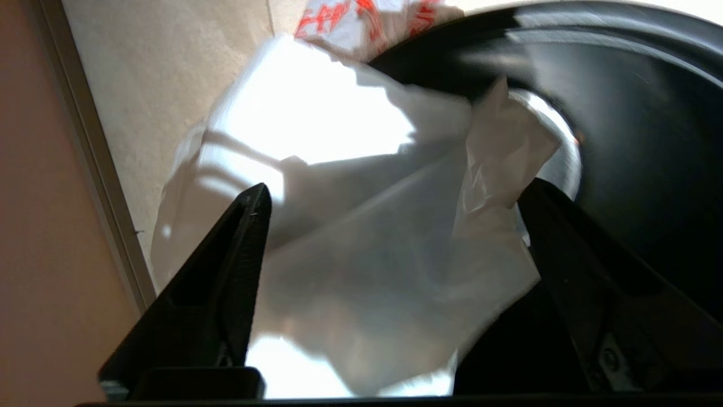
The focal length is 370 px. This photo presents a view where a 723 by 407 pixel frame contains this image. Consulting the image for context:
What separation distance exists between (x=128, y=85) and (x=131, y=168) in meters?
0.120

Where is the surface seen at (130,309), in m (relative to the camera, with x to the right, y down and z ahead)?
(-0.365, 0.159, 0.586)

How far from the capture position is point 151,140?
52.9cm

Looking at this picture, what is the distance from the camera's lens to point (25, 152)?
0.467m

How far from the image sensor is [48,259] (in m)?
0.482

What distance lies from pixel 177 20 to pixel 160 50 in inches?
1.85

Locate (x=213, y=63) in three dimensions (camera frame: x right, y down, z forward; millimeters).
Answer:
(-185, -184, 465)

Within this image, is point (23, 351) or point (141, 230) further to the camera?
point (141, 230)

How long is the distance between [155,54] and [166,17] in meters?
0.050

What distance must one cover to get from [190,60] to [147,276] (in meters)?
0.358

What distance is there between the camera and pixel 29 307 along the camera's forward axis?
459mm

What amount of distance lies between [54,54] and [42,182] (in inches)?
7.03

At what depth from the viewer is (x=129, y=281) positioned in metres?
0.582

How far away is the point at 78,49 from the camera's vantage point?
1.715 ft

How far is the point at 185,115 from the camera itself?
0.499 m

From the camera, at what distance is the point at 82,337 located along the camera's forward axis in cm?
51.5

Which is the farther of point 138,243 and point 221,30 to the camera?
point 138,243

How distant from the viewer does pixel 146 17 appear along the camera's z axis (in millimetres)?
473

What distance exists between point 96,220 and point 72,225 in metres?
0.035

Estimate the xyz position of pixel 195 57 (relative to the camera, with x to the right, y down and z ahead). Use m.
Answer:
(-0.210, -0.193, 0.470)
